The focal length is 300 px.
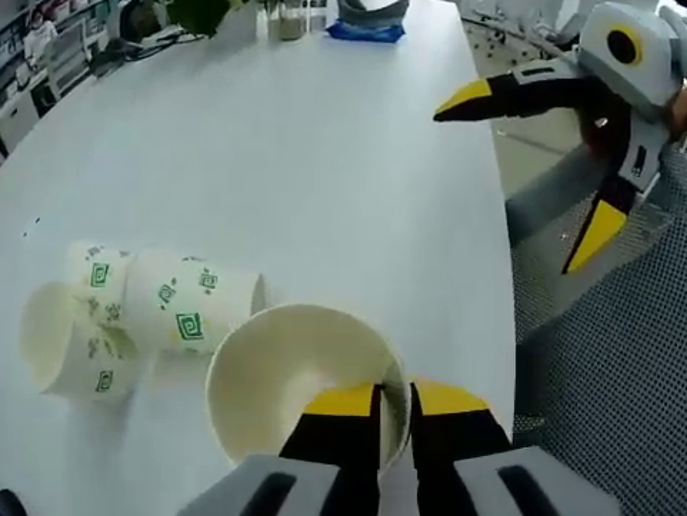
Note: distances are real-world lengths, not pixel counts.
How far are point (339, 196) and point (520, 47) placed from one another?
4.490 m

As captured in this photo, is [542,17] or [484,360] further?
[542,17]

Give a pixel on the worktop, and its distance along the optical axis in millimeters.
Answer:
(297, 156), 314 millimeters

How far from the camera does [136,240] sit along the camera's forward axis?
250 mm

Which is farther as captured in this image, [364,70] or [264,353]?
[364,70]

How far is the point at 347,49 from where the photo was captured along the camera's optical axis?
52.0 cm

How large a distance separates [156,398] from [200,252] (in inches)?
5.07

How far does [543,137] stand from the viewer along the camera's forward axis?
1831 millimetres

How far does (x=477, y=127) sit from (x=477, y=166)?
94 millimetres

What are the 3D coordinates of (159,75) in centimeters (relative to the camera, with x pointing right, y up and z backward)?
(-43.4, 39.0, -49.1)

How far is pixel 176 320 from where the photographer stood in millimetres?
152

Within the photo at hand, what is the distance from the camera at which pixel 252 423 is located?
10.0 cm

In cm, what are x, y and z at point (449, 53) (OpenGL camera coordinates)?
(22.9, 47.4, -55.1)

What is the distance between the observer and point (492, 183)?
0.298 metres

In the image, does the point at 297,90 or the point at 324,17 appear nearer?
the point at 297,90

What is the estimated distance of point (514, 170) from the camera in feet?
5.273

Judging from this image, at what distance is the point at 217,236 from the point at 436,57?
0.573 metres

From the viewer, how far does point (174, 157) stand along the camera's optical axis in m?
0.317
